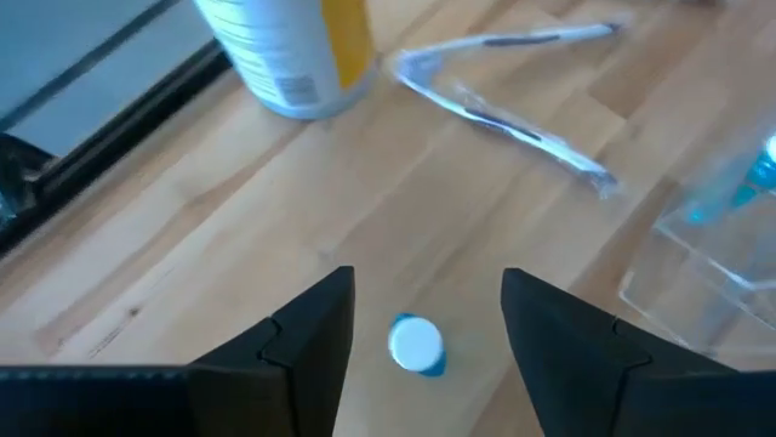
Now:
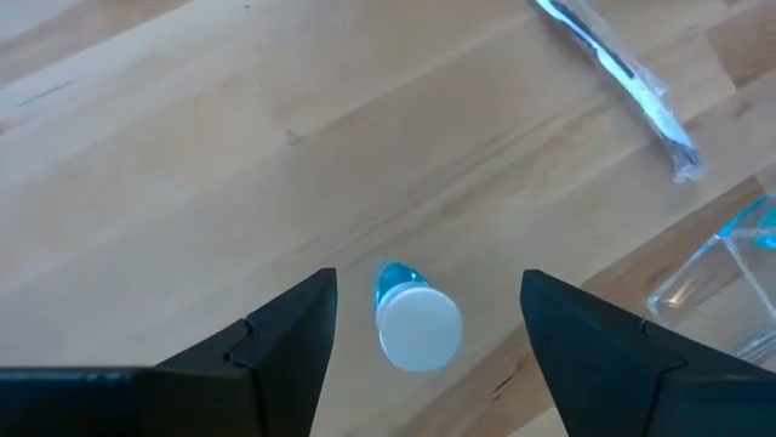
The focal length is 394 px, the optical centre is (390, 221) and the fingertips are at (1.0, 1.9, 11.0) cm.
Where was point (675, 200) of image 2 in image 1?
[609, 213]
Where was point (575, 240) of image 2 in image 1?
[543, 265]
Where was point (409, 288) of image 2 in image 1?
[410, 319]
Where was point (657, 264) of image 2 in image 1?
[616, 264]
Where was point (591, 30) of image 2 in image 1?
[500, 119]
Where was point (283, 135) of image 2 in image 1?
[315, 256]
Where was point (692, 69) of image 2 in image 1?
[585, 118]
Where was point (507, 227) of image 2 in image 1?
[485, 273]
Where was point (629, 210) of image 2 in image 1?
[577, 231]
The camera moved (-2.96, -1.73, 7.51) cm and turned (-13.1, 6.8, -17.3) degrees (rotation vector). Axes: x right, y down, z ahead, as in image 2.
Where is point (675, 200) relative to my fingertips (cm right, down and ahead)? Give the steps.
Same point in image 1: (609, 213)
Lens distortion: small
Corrected for the turn = (609, 213) rotated by (13.1, -6.8, 17.3) degrees = (560, 182)
Disparity in x = 560 - 675 = -115 px
Pixels from centre = 560 - 390 = 170 px
Depth = (focal length · move right - pixels from centre · move ahead) / disparity = (394 · (-2.96) - 170 · 7.51) / (-115) = (-1166.24 - 1276.7) / (-115) = -2442.94 / (-115) = 21.2 cm
Right of the camera ≈ 15.5 cm
Down from the camera ≈ -1.2 cm
From the fingertips = (right, down, depth) - fingertips = (15.5, -1.2, 21.2) - (1.0, 1.9, 11.0) = (14.5, -3.1, 10.2) cm
Between the fingers? no
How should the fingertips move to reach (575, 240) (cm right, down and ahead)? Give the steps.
Same point in image 1: (543, 265)
Lens distortion: small
Corrected for the turn = (543, 265) rotated by (13.1, -6.8, 17.3) degrees = (485, 211)
Disparity in x = 485 - 575 = -90 px
Pixels from centre = 485 - 390 = 95 px
Depth = (focal length · move right - pixels from centre · move ahead) / disparity = (394 · (-2.96) - 95 · 7.51) / (-90) = (-1166.24 - 713.45) / (-90) = -1879.69 / (-90) = 20.9 cm
Right of the camera = (x - centre x) · depth / focal length = (575 - 390) · 20.9 / 394 = 9.8 cm
Down from the camera = (y - centre y) · depth / focal length = (240 - 221) · 20.9 / 394 = 1.0 cm
From the fingertips = (right, down, depth) - fingertips = (9.8, 1.0, 20.9) - (1.0, 1.9, 11.0) = (8.8, -0.9, 9.9) cm
Between the fingers? no
